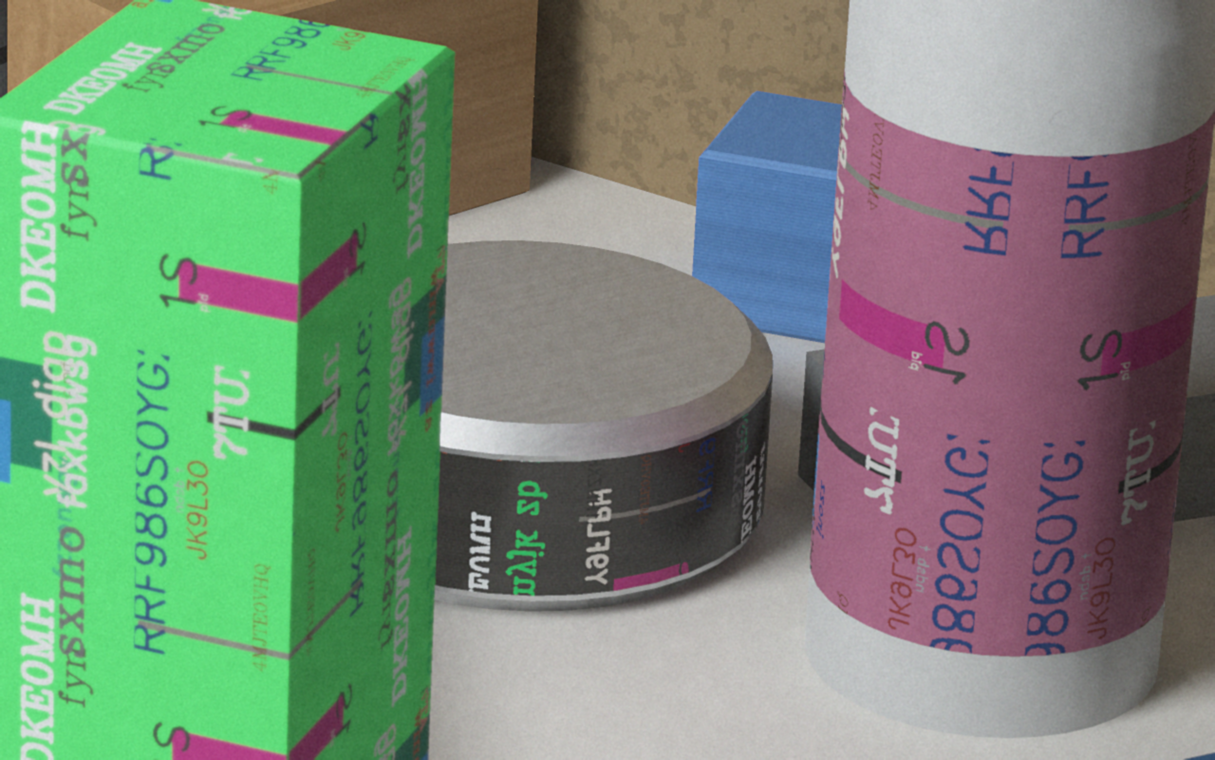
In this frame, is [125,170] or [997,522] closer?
[125,170]

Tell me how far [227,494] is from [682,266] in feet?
1.42

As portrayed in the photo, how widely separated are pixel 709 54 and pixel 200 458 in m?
0.45

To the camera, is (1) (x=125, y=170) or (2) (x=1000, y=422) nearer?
(1) (x=125, y=170)

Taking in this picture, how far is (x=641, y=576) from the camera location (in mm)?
891

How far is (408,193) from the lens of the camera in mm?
616

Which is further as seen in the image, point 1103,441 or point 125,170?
point 1103,441

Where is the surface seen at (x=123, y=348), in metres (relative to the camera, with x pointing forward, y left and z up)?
(0.600, 0.055, 0.004)

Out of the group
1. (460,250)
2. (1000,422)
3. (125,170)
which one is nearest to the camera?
(125,170)

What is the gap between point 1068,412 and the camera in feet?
2.74

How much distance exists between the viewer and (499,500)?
87.9 cm

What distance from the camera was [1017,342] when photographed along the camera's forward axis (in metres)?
0.83

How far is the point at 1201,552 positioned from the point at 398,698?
0.31 metres

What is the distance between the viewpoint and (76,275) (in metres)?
0.60

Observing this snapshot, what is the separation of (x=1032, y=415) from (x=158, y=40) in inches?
9.92

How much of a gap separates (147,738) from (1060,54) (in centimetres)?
24.5

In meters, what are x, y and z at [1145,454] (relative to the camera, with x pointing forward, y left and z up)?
(0.848, -0.086, -0.012)

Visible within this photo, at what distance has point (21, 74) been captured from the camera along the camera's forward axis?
3.335ft

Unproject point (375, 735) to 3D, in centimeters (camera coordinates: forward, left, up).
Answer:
(64.1, 2.8, -4.3)

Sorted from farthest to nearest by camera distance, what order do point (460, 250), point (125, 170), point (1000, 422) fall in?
1. point (460, 250)
2. point (1000, 422)
3. point (125, 170)

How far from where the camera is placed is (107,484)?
1.993 feet

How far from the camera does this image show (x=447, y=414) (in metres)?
0.88

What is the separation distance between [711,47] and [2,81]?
14.3cm
